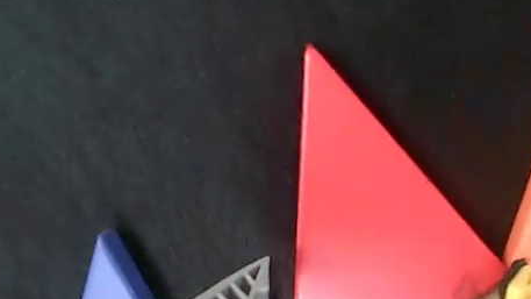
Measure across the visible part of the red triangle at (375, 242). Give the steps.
Real size ≈ 4.3 cm
Endpoints: (296, 239), (486, 247)
Size in the image = √((486 − 296)² + (247 − 239)²) = 190 px
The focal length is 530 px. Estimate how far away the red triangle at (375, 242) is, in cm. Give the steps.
Distance from the camera = focal length × real size ÷ size in the image = 530 × 4.3 ÷ 190 = 12.0 cm
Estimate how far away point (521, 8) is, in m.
0.108
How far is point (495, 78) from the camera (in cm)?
11.2
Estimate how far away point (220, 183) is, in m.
0.123
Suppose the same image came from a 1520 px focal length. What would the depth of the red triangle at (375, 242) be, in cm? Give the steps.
Distance from the camera = focal length × real size ÷ size in the image = 1520 × 4.3 ÷ 190 = 34.4 cm
